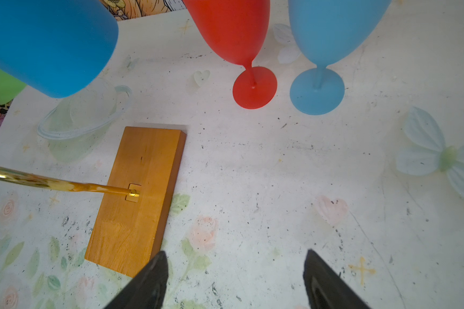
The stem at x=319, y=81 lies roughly 24.9 centimetres from the fingertips.
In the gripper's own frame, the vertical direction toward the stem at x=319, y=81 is up.
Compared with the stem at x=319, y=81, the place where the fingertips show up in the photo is lower.
